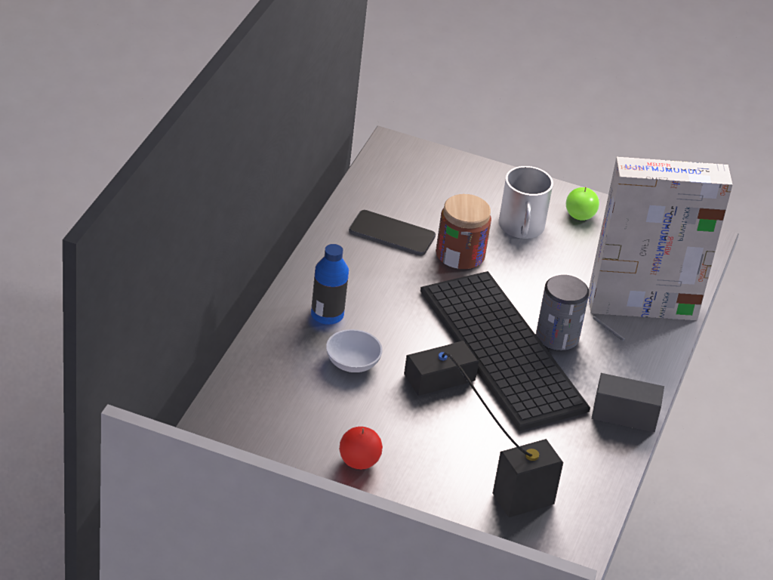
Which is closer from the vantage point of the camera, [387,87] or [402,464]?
[402,464]

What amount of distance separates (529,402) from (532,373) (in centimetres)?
7.1

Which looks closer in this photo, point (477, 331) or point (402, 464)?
point (402, 464)

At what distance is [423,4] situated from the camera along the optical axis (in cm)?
534.0

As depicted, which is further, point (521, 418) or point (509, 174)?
point (509, 174)

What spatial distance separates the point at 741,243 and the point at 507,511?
1.782m

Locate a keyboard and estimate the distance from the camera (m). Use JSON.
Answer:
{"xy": [505, 350], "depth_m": 3.357}

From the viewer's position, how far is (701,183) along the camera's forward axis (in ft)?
10.815

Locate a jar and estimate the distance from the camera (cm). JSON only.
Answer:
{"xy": [463, 231], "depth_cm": 347.2}

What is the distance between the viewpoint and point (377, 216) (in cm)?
360.8

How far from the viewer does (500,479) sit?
3.088m

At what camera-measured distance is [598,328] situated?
135.73 inches

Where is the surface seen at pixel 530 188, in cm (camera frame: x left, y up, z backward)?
(-25.6, 18.1, -364.1)

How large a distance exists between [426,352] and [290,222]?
1.559ft

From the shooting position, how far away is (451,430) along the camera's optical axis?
3226 mm

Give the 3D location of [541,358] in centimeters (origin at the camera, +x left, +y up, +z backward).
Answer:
(-25.4, -11.2, -335.1)

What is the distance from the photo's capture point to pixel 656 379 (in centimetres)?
336.5

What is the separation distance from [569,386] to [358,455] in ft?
1.333

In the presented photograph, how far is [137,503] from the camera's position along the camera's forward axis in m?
2.941
